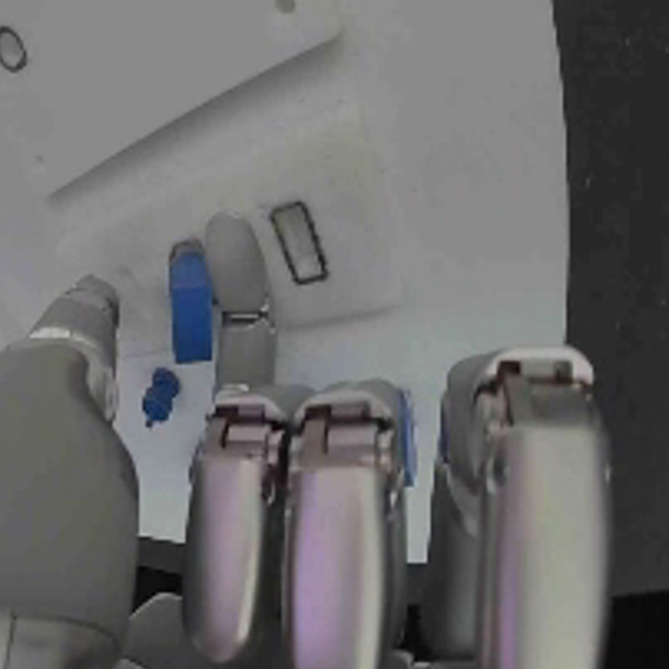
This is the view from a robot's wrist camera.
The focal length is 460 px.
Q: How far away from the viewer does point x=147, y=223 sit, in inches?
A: I'd estimate 5.0 in.
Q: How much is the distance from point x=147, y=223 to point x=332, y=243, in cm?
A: I get 5.7 cm.
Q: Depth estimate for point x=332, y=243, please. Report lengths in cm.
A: About 12.6 cm from the camera.
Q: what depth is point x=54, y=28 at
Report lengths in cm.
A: Roughly 9.0 cm.
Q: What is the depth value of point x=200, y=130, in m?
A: About 0.116 m.
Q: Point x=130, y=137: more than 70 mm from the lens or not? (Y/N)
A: Y
